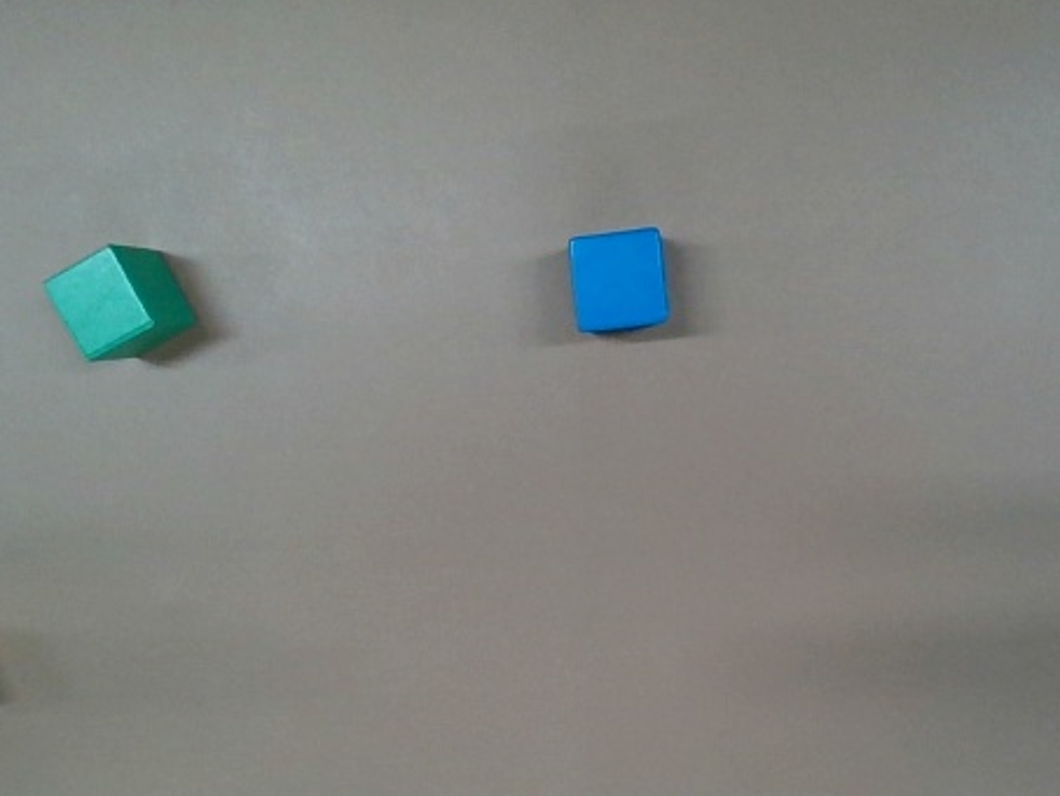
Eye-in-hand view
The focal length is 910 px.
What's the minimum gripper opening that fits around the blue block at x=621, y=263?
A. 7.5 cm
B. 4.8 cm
B. 4.8 cm

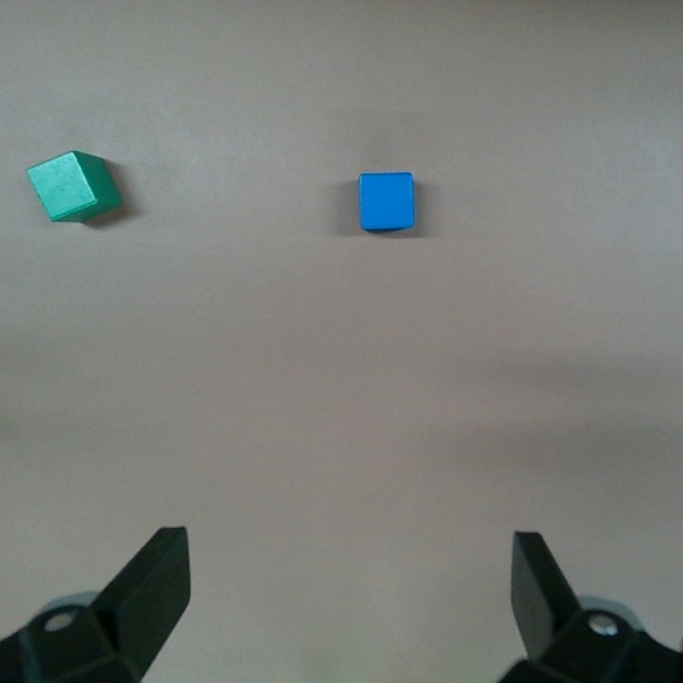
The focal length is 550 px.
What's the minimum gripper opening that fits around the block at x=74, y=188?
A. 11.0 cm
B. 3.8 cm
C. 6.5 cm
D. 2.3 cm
C. 6.5 cm

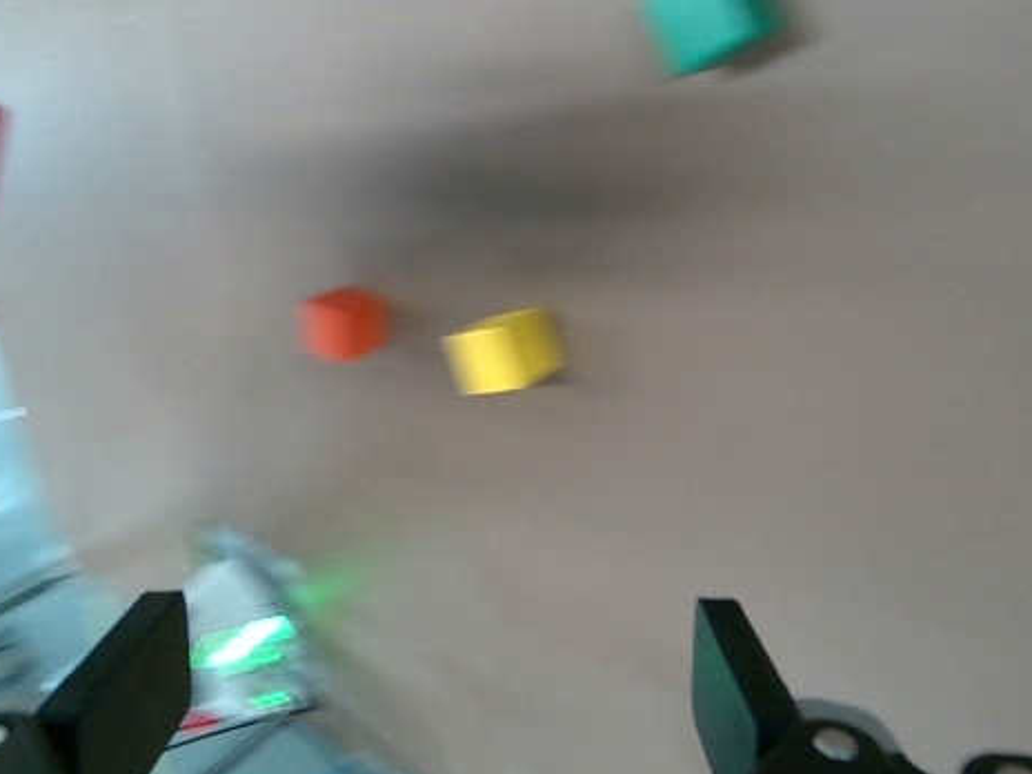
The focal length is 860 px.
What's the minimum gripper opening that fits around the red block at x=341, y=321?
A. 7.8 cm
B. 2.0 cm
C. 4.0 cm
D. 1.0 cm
A. 7.8 cm

